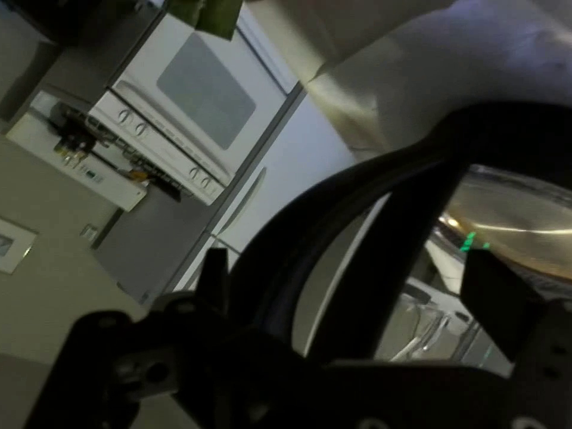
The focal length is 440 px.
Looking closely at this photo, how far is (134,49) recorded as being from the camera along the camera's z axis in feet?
5.155

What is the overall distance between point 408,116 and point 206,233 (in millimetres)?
1853

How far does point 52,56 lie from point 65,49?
15.2cm

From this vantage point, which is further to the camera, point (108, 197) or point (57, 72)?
point (108, 197)

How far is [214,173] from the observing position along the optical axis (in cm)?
203.7

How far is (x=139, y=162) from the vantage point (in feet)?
6.855

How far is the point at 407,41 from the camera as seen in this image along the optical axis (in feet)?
0.693

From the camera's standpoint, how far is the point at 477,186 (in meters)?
0.234

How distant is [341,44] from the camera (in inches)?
9.57

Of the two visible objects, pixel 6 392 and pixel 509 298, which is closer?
pixel 509 298

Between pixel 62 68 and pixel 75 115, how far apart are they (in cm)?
19.4

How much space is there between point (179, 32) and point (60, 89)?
534 mm

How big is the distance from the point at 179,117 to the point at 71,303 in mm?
1388

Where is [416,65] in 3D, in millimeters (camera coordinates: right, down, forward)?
(65, -75, 223)

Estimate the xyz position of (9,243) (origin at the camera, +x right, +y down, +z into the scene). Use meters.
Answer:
(-1.399, 0.149, 2.143)

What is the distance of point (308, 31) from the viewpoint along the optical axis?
0.248 m

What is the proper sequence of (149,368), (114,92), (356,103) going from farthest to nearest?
(114,92)
(356,103)
(149,368)

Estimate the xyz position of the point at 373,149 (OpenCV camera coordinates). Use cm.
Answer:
(6.6, -4.9, 33.8)

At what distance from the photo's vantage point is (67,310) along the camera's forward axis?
246.6 centimetres

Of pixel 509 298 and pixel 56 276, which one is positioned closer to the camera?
pixel 509 298

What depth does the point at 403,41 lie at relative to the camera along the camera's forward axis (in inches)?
8.37

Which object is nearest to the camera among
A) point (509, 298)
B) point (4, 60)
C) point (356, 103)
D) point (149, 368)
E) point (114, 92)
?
point (149, 368)

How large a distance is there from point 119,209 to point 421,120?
2.437 metres
